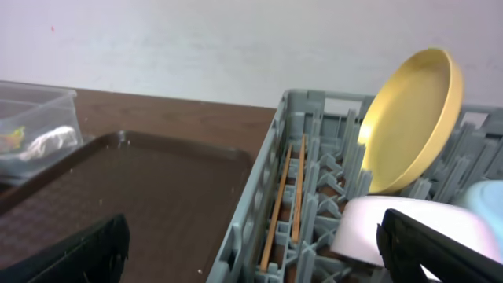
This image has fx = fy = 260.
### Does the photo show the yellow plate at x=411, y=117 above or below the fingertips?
The yellow plate at x=411, y=117 appears above the fingertips in the photo.

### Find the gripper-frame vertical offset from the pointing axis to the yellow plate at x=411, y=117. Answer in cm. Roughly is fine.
For the arm to point straight at the yellow plate at x=411, y=117, its up/down shift in the tool frame is 3 centimeters down.

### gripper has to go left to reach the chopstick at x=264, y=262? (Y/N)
N

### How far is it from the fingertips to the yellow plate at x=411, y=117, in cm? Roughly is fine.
Measured from the fingertips, the yellow plate at x=411, y=117 is 30 centimeters away.

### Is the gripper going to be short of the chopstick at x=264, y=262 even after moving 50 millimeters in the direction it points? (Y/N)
Y

